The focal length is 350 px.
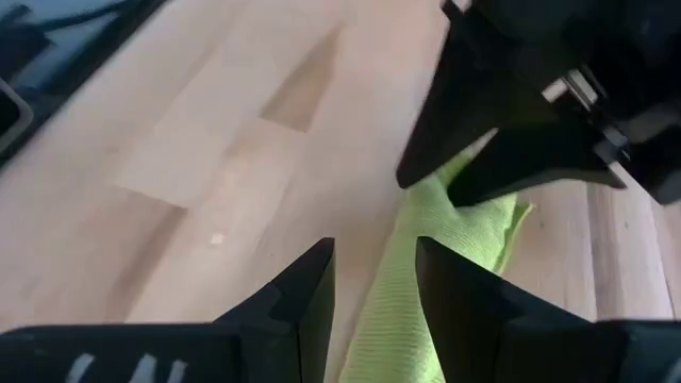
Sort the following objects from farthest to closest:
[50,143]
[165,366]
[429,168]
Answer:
[50,143] → [429,168] → [165,366]

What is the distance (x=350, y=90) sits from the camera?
0.782 feet

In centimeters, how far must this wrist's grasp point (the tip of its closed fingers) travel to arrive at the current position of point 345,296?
6.9

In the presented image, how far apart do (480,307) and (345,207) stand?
0.431ft

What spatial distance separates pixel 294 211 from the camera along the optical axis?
188 millimetres

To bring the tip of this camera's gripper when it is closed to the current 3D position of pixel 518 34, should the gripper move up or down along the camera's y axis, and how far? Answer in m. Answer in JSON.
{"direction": "up", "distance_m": 0.068}

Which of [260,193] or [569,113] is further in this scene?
[260,193]

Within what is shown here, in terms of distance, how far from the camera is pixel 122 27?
0.235 metres

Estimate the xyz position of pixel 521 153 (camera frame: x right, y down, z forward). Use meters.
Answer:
(0.084, -0.019, 0.164)

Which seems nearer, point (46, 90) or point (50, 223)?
point (50, 223)

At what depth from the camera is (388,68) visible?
0.255m

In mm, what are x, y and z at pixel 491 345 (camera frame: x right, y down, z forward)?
(26, 28, 62)

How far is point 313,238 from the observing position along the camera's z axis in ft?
0.595

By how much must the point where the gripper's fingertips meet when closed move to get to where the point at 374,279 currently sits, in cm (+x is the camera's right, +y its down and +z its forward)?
(0.4, 2.5, 6.7)

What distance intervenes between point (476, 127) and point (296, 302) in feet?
0.325

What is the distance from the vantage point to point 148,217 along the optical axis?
17.4 cm

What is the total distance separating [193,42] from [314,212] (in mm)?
154

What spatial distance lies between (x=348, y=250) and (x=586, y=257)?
14.2cm

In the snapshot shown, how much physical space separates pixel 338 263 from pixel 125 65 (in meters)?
0.186

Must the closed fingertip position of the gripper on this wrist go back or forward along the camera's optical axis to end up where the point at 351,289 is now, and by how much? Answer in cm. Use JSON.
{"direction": "forward", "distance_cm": 6.2}

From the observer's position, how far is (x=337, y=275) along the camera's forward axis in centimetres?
17.4

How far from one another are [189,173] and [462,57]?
0.485 feet

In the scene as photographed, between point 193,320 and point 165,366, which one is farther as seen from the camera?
point 193,320

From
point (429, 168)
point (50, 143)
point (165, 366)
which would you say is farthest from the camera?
point (50, 143)

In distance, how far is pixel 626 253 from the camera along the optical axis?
207 millimetres

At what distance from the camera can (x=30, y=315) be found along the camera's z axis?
14.5cm

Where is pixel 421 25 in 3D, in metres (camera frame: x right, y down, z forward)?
(0.065, -0.140, 0.289)
